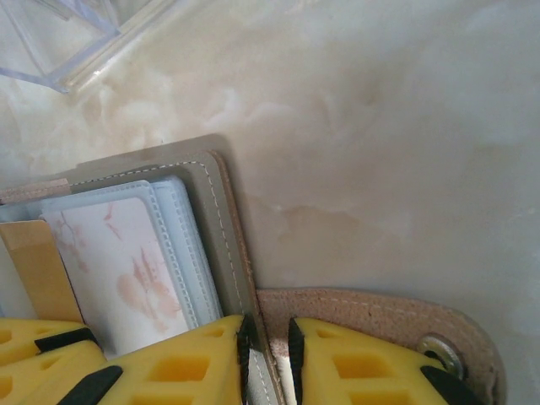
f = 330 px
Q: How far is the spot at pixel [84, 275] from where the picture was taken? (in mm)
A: 117
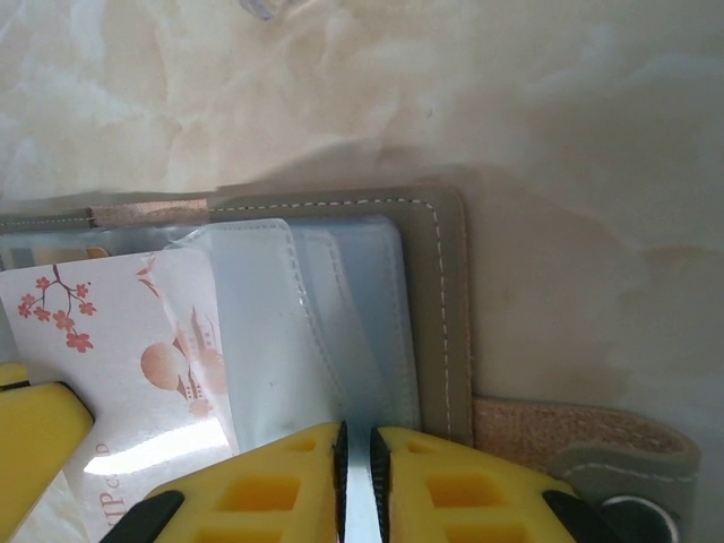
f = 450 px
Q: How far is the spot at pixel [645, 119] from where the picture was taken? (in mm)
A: 60
